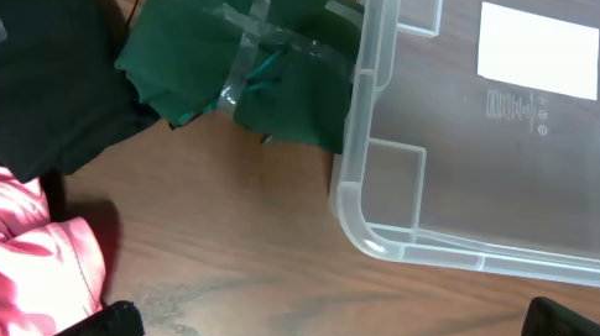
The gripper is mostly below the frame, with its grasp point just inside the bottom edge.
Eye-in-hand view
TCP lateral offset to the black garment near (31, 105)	left: 7.1 inches
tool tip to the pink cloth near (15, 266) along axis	4.5 inches
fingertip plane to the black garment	6.6 inches
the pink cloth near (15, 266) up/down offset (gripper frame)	down: 3.0 inches
